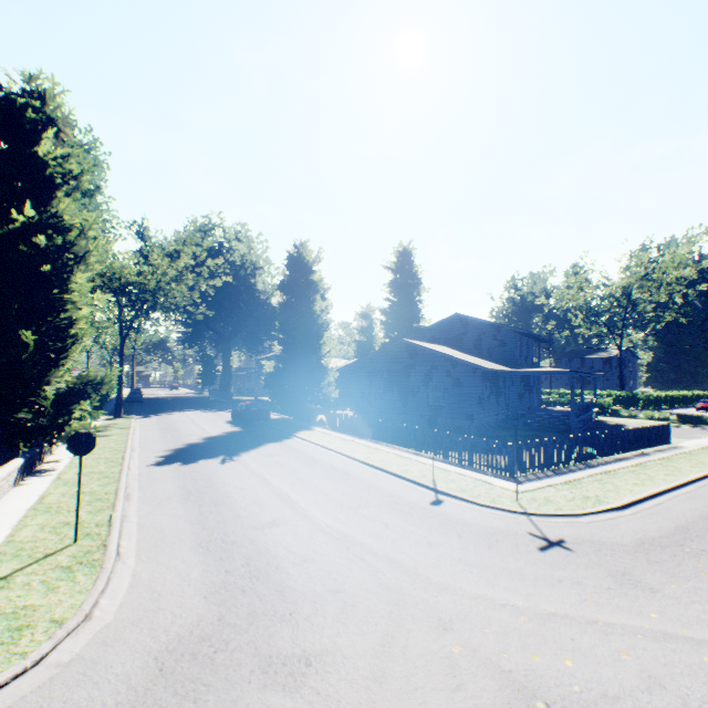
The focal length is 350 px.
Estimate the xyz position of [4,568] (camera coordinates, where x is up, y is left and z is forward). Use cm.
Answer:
(-393, 641, 650)

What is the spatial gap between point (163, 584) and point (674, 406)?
71.8 metres

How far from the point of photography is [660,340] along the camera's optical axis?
7612cm

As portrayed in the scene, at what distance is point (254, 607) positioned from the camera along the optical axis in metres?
5.59

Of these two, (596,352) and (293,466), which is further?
(596,352)

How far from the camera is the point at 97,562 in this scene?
6738mm

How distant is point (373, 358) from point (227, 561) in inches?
870

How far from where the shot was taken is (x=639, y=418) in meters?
36.1

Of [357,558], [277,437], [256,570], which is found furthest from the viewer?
[277,437]

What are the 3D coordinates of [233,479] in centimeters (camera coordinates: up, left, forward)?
(-450, 430, 1268)

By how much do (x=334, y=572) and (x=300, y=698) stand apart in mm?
2647

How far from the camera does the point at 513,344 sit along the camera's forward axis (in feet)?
103

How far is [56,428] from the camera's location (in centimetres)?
1366

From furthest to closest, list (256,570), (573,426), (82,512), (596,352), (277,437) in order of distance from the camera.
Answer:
(596,352)
(573,426)
(277,437)
(82,512)
(256,570)

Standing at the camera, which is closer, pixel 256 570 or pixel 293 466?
pixel 256 570

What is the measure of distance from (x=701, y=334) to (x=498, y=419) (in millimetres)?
82181

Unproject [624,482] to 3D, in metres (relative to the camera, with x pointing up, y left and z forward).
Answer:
(-4.57, -9.59, 12.55)

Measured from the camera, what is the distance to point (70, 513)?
9.09 m

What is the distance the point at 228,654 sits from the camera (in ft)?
15.3

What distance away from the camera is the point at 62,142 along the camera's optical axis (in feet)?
51.8

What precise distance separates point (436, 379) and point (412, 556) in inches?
723

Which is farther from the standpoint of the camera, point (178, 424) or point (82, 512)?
point (178, 424)

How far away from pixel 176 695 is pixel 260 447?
48.8 feet
